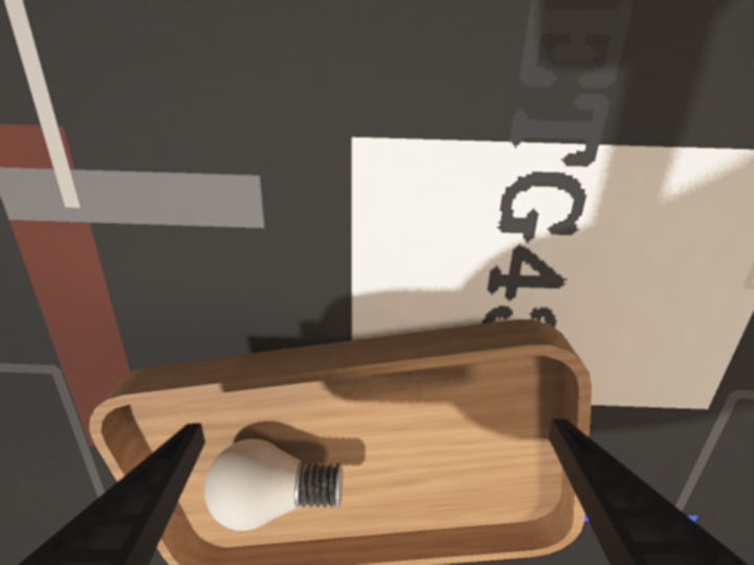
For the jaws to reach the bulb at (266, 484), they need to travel 3.4 centimeters left, 2.8 centimeters down and 0.7 centimeters forward.
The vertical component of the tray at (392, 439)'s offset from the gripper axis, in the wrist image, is 3.0 centimeters down.
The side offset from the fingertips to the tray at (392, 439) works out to 0.5 centimeters right.
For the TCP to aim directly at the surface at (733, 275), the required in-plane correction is 10.3 centimeters right and 3.3 centimeters up.
